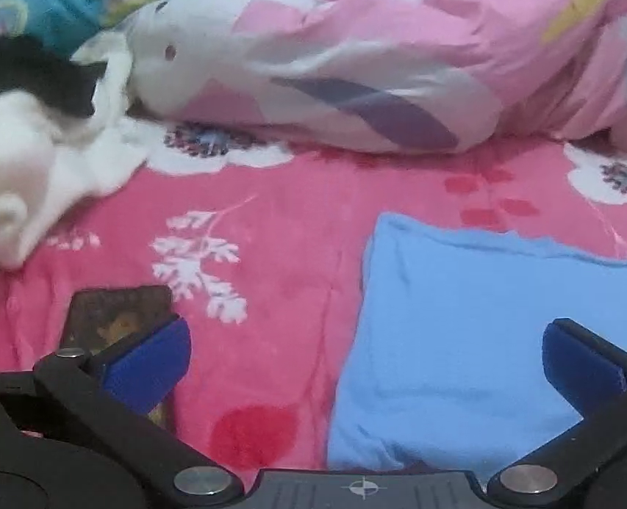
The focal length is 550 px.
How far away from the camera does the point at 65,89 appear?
0.481 meters

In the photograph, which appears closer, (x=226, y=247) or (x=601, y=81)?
(x=226, y=247)

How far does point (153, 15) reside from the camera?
2.181 feet

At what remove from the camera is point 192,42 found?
0.638 meters

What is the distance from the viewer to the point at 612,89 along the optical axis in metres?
0.699

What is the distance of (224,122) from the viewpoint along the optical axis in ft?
2.271

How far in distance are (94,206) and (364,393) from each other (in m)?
0.313

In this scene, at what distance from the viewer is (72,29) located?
0.699 m

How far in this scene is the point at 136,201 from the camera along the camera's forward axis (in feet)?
1.676

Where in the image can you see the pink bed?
(276, 222)

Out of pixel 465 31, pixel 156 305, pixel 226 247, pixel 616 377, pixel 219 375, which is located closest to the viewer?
pixel 616 377

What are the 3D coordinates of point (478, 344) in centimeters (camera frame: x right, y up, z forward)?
(10.7, -6.1, 35.0)

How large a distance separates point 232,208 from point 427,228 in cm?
18.2

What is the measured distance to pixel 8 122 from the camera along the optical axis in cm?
37.3

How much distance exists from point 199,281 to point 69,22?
0.535 m

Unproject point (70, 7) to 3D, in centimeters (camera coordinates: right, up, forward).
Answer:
(-36.4, 34.5, 69.0)

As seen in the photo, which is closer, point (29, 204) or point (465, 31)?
point (29, 204)

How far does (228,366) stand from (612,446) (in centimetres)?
27.5
